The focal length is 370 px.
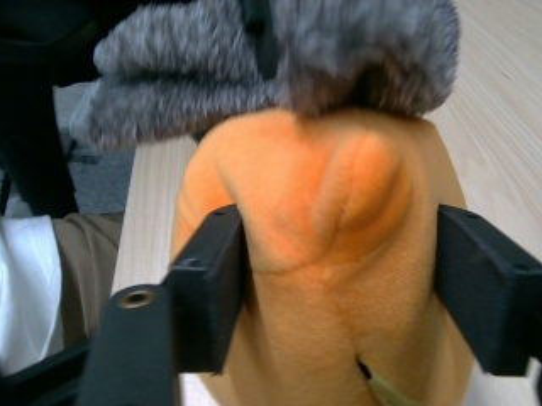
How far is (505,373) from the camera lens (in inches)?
2.72

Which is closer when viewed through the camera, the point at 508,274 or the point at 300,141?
the point at 508,274

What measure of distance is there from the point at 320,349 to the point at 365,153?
0.046m

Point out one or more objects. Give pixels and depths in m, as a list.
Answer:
- toy (327, 210): 0.079 m
- cloth (285, 51): 0.101 m

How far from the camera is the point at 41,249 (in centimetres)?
32.5

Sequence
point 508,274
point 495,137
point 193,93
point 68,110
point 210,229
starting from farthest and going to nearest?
point 68,110
point 495,137
point 193,93
point 210,229
point 508,274

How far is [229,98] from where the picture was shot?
0.128 m

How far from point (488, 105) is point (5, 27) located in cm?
42.5

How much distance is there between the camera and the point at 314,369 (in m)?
0.085

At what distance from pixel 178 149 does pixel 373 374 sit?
0.247 meters

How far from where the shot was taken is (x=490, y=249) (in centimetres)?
7.1

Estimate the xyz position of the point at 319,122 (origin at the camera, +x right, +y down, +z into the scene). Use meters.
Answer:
(0.014, -0.024, 0.107)

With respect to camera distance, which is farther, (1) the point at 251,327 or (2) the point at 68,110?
(2) the point at 68,110

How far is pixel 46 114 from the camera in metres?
0.432

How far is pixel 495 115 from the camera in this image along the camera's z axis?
0.300 meters

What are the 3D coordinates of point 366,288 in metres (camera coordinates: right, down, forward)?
(0.022, 0.019, 0.082)

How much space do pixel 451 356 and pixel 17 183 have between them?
0.543 meters

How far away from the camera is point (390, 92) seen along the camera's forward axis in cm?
10.8
